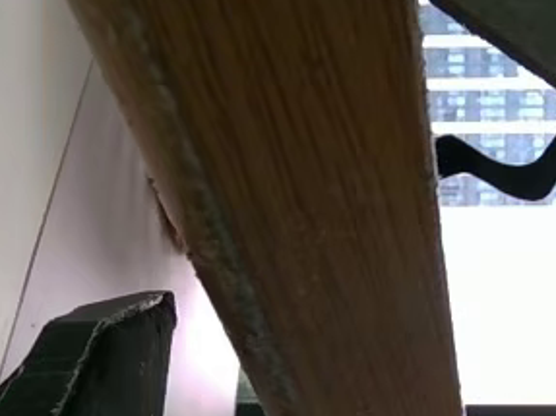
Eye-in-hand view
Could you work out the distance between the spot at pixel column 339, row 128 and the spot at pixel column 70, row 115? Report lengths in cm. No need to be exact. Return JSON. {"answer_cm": 32}
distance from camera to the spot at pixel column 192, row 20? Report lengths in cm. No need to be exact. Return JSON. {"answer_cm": 7}
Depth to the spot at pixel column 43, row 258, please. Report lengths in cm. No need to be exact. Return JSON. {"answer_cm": 33}
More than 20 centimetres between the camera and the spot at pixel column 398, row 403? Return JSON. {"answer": false}
